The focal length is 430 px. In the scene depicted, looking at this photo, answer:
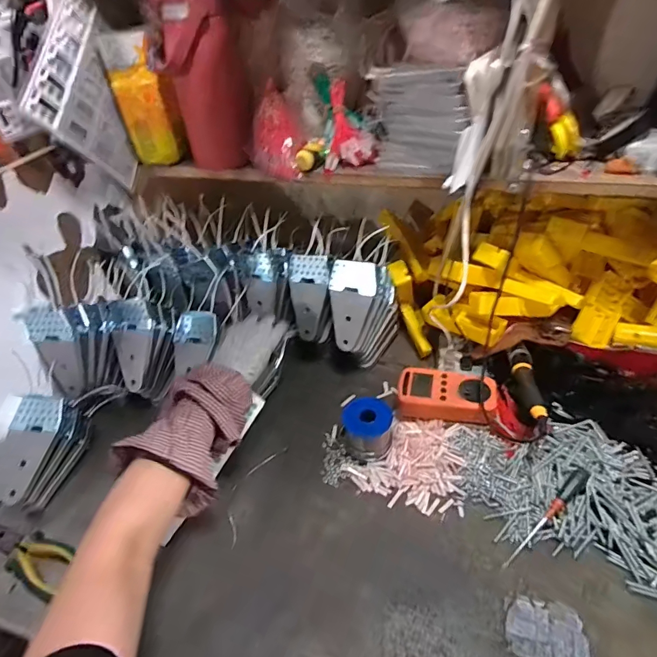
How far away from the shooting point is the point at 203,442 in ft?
1.614

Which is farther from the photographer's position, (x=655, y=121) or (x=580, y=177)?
(x=655, y=121)

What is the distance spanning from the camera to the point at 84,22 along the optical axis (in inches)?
22.01

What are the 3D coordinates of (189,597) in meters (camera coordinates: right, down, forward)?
(-0.153, 0.297, 0.476)

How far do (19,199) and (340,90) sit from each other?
45.3 cm

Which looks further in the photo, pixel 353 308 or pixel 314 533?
pixel 353 308

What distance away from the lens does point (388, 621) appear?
0.446 m

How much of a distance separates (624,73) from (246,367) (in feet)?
2.197

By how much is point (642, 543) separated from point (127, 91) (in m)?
0.831

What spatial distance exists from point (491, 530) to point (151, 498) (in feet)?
1.242

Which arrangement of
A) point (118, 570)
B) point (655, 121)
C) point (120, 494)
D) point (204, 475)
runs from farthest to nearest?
point (655, 121) > point (204, 475) > point (120, 494) > point (118, 570)

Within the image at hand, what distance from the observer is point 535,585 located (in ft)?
1.499

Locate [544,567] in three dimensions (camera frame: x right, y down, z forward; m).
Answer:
(0.235, 0.260, 0.470)

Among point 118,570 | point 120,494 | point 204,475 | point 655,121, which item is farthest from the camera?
point 655,121

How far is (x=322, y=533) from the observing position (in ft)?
1.716

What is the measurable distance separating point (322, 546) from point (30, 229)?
1.880 ft

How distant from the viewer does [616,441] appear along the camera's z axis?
0.546m

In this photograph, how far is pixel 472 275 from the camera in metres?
0.630

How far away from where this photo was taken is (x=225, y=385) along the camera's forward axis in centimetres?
53.3

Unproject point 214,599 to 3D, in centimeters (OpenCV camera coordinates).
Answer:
(-12.6, 29.8, 47.6)

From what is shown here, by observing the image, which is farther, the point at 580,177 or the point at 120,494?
the point at 580,177

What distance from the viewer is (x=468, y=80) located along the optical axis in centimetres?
47.3

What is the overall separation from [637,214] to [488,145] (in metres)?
0.294
